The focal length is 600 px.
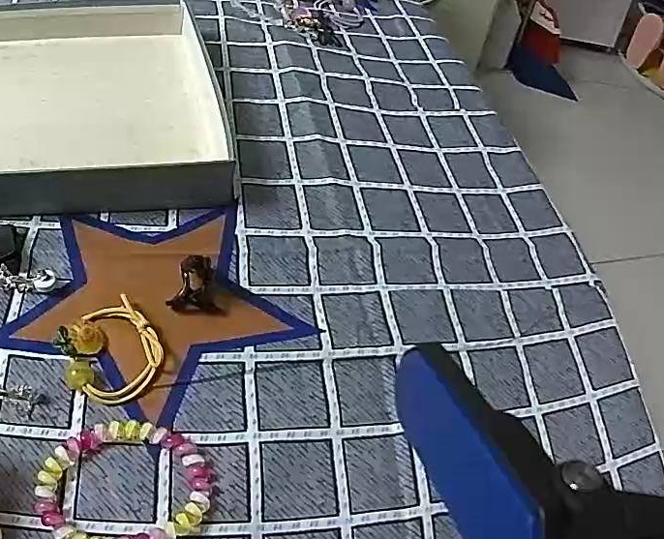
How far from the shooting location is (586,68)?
6.464 feet

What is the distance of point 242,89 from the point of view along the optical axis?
1.409 feet

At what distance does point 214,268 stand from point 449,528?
18.4 centimetres

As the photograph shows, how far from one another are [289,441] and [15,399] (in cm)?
12.7

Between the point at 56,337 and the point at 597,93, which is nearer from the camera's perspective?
the point at 56,337

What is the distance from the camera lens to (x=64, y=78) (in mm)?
390

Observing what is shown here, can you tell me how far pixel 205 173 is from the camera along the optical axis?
1.060 feet

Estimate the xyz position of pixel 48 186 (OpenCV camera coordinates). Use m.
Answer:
(-0.152, -0.044, 0.293)

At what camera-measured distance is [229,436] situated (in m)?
0.261

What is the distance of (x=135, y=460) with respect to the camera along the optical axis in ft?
0.793

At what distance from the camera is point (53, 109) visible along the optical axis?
36.4 cm

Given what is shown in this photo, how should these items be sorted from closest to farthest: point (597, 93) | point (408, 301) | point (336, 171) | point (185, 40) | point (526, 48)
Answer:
point (408, 301) < point (336, 171) < point (185, 40) < point (526, 48) < point (597, 93)

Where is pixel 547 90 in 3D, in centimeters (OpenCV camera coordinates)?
(71.0, -51.8, 174.5)

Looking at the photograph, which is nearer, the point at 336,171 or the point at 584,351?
the point at 584,351

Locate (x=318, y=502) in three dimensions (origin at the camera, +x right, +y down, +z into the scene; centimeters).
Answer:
(0.0, 10.3, 25.3)

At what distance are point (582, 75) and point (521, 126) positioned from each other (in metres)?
0.559

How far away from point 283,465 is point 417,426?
16.4 centimetres

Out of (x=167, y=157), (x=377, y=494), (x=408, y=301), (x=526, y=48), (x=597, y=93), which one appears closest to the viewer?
(x=377, y=494)

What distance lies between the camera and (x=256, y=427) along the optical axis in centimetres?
26.7

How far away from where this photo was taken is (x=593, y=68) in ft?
6.513

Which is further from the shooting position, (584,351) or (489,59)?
(489,59)

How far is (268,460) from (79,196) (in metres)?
0.176

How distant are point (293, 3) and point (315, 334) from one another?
15.06 inches
